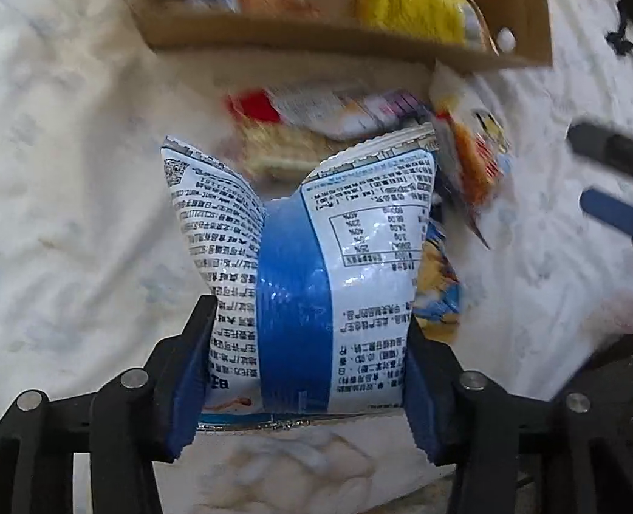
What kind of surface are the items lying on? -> They are lying on a pale cloth with a faint pattern.
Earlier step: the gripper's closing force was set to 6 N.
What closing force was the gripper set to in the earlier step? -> 6 N
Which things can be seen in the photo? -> Snack-like packets, a cardboard box, a patterned cloth and black gripper fingers
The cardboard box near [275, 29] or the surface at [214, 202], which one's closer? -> The surface at [214, 202].
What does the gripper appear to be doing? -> It appears to be picking up or moving a blue and white packet.
